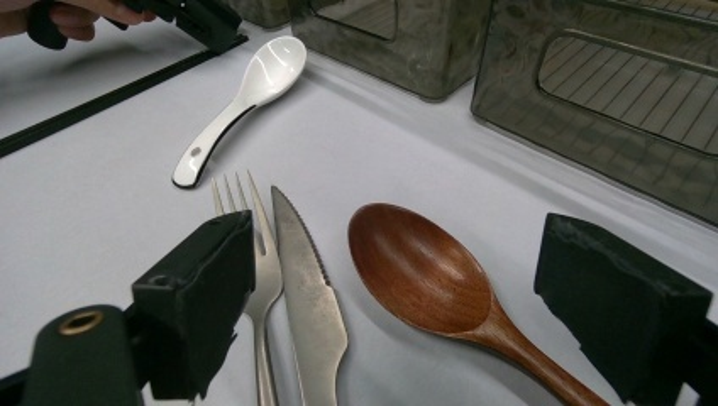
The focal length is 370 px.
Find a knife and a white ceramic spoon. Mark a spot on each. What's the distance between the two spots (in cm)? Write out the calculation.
Knife: at (317, 329), depth ≈ 14.1 cm
White ceramic spoon: at (275, 68), depth ≈ 25.1 cm
Gap in the image plane ≈ 14.6 cm
Depth gap = 25.1 - 14.1 = 11.0 cm
Distance = √(gap in the image plane² + depth gap²) = √(14.6² + 11.0²) = 18.3 cm
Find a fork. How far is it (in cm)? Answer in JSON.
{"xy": [268, 291], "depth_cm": 15.3}
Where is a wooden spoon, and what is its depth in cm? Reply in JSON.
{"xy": [422, 274], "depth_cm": 14.3}
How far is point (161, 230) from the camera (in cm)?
18.2
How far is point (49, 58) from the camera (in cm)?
32.7
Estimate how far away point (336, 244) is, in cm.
16.8
